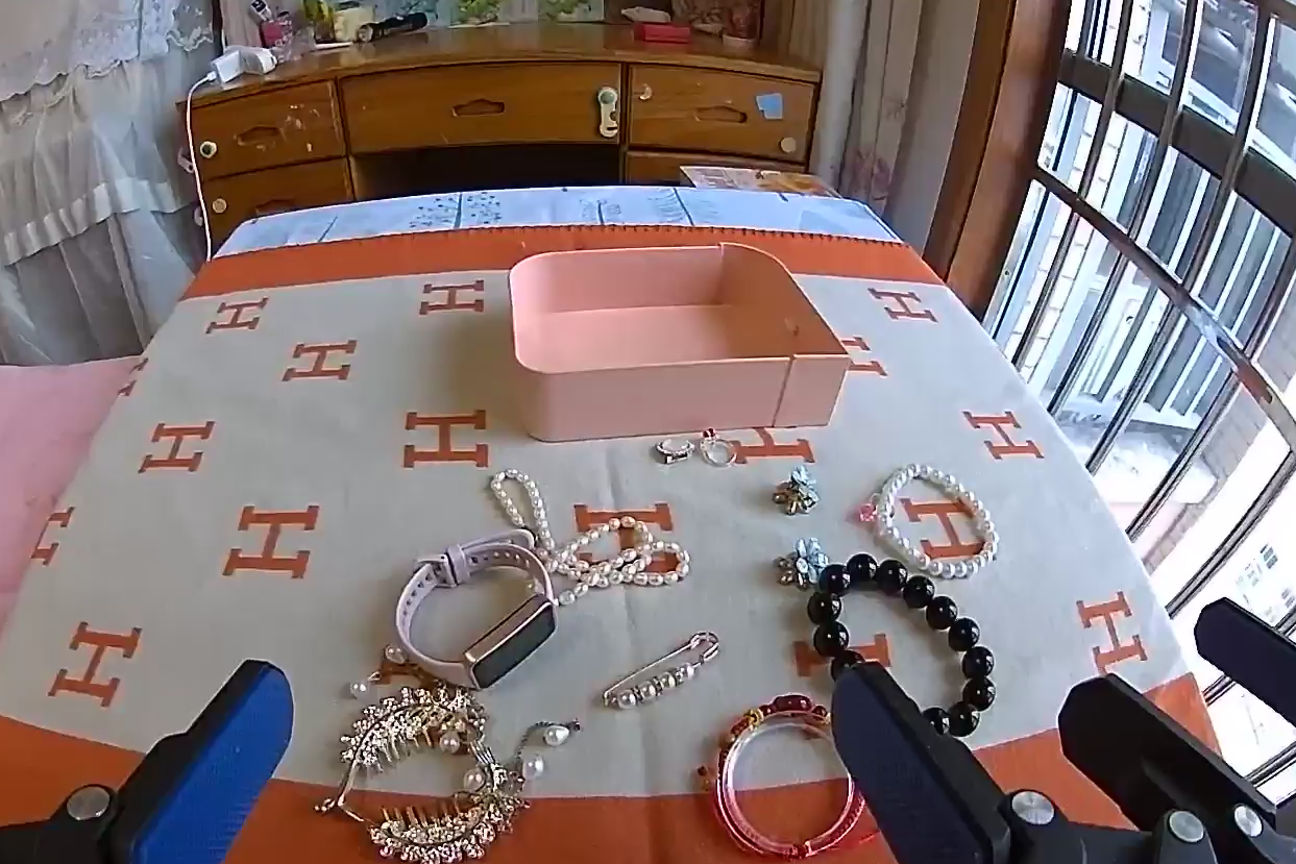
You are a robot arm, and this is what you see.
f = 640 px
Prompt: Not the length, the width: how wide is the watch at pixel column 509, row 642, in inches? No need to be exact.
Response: 3 inches

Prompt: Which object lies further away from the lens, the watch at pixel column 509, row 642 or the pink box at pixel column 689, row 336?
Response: the pink box

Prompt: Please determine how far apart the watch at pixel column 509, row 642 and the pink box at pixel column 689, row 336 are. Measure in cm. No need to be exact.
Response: 25 centimetres

